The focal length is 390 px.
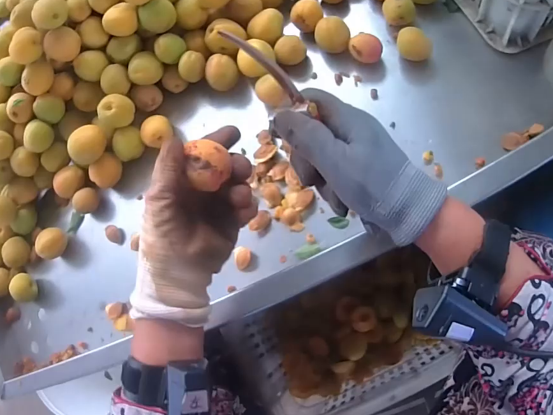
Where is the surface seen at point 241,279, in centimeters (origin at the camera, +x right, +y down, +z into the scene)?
(-3.7, 7.9, 42.1)

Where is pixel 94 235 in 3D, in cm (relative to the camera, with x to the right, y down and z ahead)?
(-24.6, 3.8, 49.0)

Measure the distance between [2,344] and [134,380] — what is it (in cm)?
35.0

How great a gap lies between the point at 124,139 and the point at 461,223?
0.39 metres

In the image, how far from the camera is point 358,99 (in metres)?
0.43

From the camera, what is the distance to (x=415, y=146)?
40.4 cm

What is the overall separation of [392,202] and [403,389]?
0.35 m

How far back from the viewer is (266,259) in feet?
1.39

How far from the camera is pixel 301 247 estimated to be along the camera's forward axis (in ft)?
1.35

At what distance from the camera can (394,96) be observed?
1.389 ft

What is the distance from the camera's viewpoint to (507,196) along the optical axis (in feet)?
1.86

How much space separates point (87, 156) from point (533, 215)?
27.40 inches

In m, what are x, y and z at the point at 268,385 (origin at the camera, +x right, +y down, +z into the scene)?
(-0.006, 0.267, 0.546)

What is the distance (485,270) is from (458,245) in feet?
0.08

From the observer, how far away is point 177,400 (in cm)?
25.6

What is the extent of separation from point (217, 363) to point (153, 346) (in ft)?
0.68

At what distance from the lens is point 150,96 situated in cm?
45.8

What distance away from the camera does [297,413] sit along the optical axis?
0.55 meters
